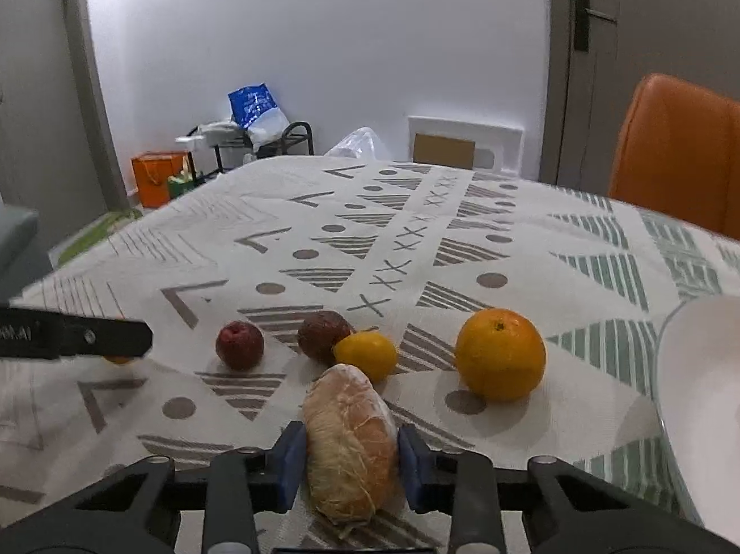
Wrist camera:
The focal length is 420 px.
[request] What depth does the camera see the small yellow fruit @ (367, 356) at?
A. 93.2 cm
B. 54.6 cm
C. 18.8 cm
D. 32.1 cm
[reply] C
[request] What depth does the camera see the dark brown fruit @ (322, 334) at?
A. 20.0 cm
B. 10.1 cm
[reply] A
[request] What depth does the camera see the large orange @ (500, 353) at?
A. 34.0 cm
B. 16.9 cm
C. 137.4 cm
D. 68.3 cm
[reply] B
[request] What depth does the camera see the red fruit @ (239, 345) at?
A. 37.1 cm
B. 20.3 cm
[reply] B
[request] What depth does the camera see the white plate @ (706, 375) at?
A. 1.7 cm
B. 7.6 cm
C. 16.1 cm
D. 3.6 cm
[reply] C
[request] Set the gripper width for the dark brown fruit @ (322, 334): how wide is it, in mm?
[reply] 20 mm
